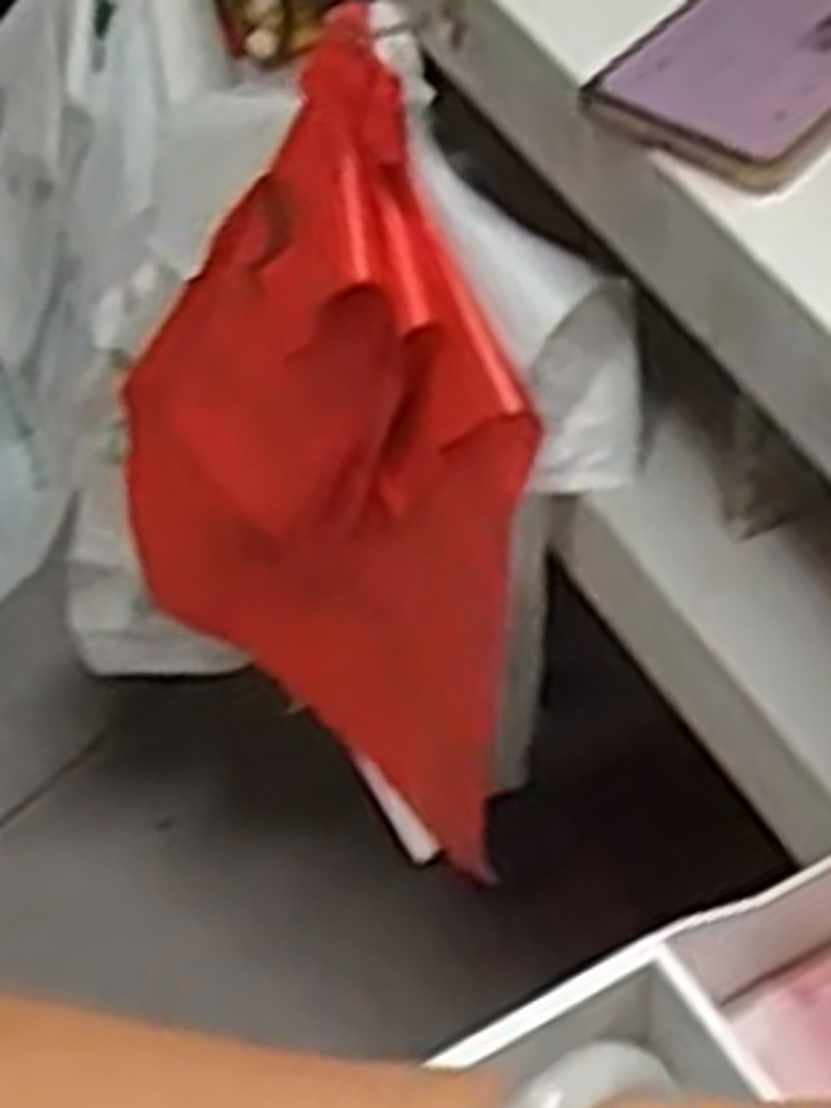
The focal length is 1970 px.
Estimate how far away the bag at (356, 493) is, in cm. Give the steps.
Opposite edges: (351, 4), (483, 879)
Physical size ≈ 39.4 cm
Size in pixels = sqrt((483 - 351)^2 + (879 - 4)^2) = 885 px
Distance = focal length * physical size / size in pixels = 1970 * 39.4 / 885 = 87.7 cm
